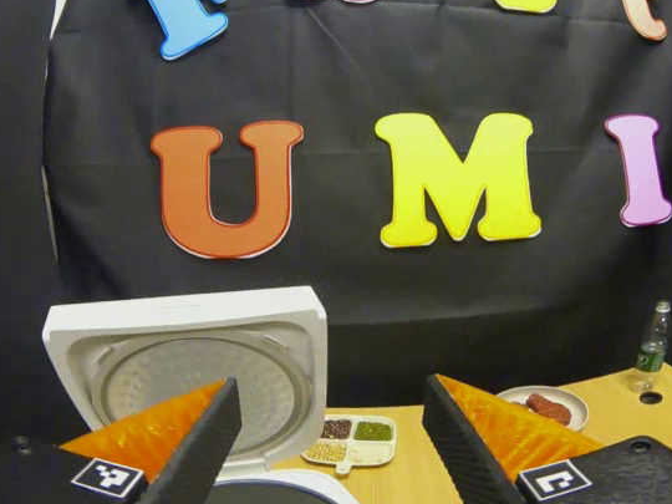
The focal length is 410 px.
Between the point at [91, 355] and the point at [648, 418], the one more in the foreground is the point at [91, 355].
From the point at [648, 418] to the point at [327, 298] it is 68.5 cm.
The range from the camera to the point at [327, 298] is 76.7 cm.
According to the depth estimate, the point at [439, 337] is 76.3 cm from the camera.
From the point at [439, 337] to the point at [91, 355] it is 65.2 cm.
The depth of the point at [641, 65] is 64.9 cm.
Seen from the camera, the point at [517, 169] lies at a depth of 73.0 cm.
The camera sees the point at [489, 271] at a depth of 76.1 cm.
